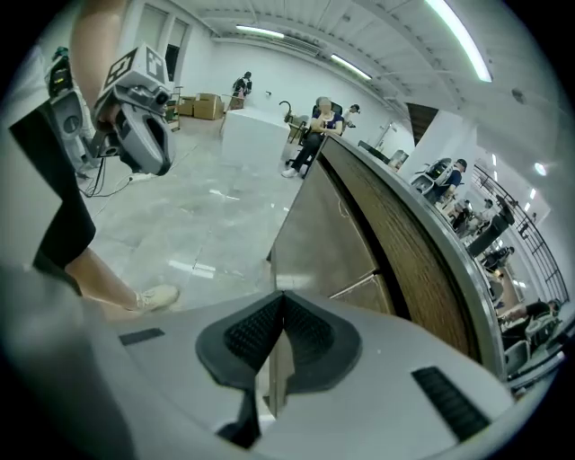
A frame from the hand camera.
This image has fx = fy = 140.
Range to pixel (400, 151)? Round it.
Estimated at 3.2 meters.
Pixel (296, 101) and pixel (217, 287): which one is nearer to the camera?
Pixel (217, 287) is nearer.
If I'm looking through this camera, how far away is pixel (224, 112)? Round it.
The depth is 3.2 meters.
